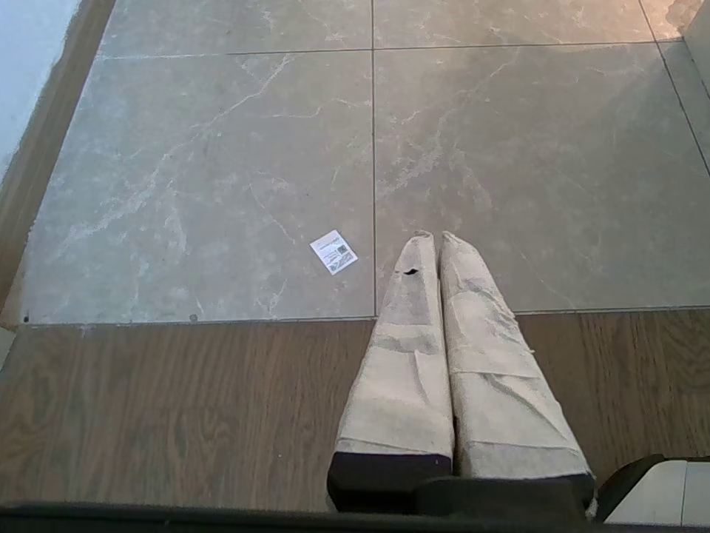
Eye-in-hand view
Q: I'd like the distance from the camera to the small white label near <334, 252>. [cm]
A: 81 cm.
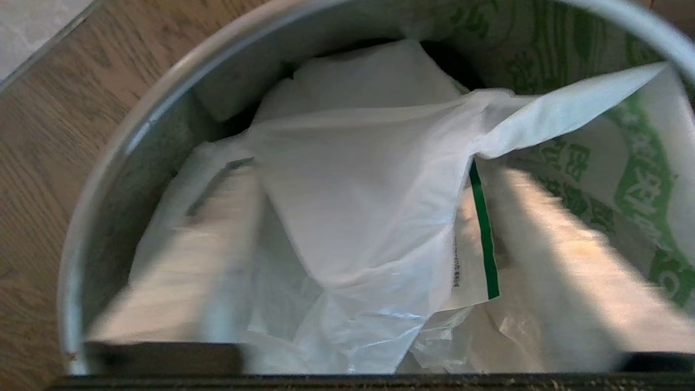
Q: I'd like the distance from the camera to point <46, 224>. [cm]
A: 37 cm.
